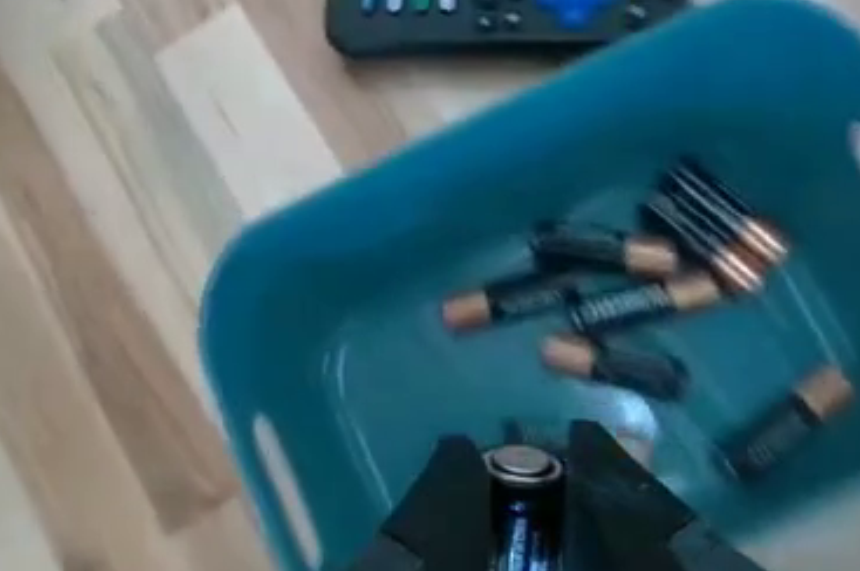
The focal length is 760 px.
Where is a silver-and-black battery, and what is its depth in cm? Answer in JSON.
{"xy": [528, 469], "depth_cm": 9.4}
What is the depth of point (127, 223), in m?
0.314
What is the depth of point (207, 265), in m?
0.305
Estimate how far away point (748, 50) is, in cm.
23.0
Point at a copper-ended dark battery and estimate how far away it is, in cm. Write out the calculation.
Position in the image: (818, 398)
Edges: (728, 470), (844, 379)
Apparent size = √((844 − 728)² + (470 − 379)²) = 147 px
Actual size ≈ 4.9 cm
Depth = focal length × actual size / apparent size = 760 × 4.9 / 147 = 25.3 cm
